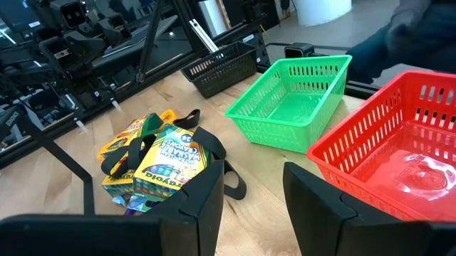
**How much does the wrist need to advance for the fingertips to be even with the green basket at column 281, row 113?**
The axial distance from the jaws to the green basket is 29.4 cm.

**In this image, is the yellow-and-green crayon box at column 178, row 157 less than 10 cm from the tips of the fingers?**
no

**Is the green basket right of the gripper or left of it?**
Relative to the end effector, the green basket falls on the right.

